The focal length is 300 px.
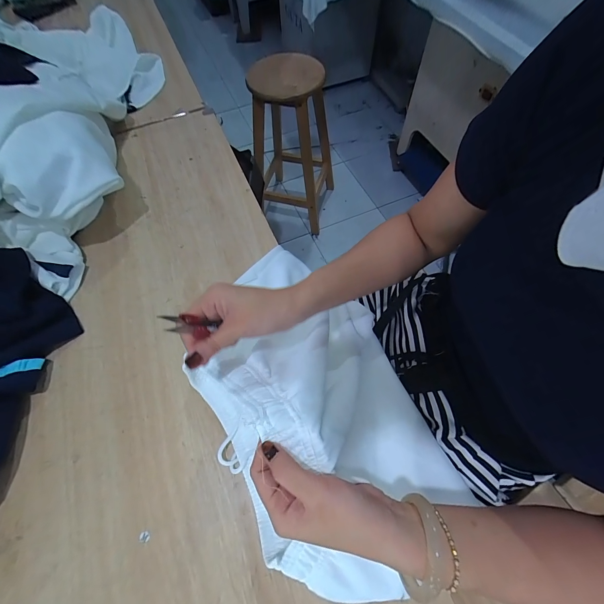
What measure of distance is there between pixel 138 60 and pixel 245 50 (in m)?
1.654

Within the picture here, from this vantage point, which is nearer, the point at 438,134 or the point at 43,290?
the point at 43,290

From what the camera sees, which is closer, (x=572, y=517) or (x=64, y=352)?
(x=572, y=517)

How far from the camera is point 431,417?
38.5 cm

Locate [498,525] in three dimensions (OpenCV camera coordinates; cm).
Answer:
(16.4, 18.7, 24.7)

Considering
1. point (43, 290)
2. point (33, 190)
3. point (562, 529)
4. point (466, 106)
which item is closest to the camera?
point (562, 529)

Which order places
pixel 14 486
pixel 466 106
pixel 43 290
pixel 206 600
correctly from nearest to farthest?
pixel 206 600, pixel 14 486, pixel 43 290, pixel 466 106

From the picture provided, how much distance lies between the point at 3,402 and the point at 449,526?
0.528m

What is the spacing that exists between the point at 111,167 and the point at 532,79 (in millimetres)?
564

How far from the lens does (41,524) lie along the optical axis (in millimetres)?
359

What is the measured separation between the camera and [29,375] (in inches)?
16.18

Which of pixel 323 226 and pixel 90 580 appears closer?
pixel 90 580

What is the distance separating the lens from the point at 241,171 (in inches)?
24.12

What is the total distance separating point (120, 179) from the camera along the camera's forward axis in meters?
0.488

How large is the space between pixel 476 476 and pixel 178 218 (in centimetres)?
61.8

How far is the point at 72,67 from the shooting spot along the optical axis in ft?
2.387

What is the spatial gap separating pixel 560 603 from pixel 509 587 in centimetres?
4.0

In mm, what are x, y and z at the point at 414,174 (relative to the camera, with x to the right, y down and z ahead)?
(630, -718, 1655)

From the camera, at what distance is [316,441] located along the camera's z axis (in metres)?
0.253

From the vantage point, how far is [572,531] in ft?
0.820

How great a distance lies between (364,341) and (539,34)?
3.816 feet

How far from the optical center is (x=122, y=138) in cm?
66.0

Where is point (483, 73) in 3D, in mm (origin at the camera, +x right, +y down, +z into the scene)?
(677, -852, 1102)
